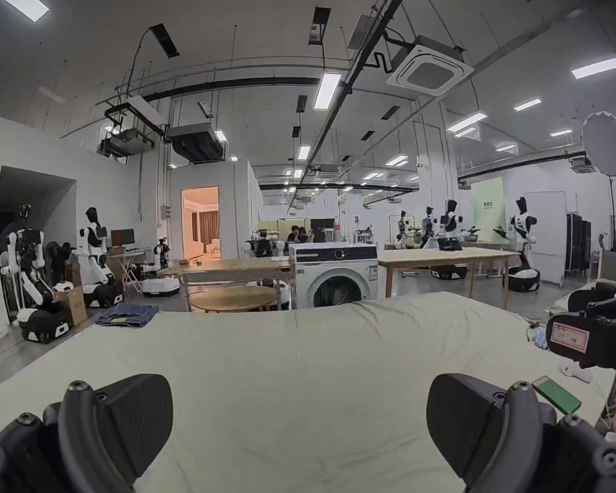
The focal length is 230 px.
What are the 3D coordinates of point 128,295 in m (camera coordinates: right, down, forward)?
(-3.226, 0.825, 3.249)

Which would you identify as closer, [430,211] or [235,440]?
[235,440]

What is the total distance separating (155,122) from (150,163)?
1.836 m

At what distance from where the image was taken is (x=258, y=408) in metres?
0.408

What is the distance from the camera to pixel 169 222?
5739 millimetres

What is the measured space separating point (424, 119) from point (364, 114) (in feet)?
7.341

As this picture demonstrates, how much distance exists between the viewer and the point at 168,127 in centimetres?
471.6

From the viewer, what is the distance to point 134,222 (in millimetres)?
4910

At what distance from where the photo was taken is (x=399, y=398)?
42.1 centimetres

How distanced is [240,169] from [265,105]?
244.2 centimetres

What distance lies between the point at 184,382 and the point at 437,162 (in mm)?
7628

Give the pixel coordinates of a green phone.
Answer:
(558,393)

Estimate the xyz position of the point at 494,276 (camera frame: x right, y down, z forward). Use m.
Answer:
(3.947, 0.544, 3.836)

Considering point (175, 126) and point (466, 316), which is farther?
point (175, 126)

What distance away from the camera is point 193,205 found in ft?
20.462

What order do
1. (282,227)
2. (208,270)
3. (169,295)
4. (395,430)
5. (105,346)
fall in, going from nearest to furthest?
(395,430)
(105,346)
(208,270)
(169,295)
(282,227)

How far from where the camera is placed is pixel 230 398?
0.432m

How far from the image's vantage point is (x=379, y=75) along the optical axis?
492.1 centimetres
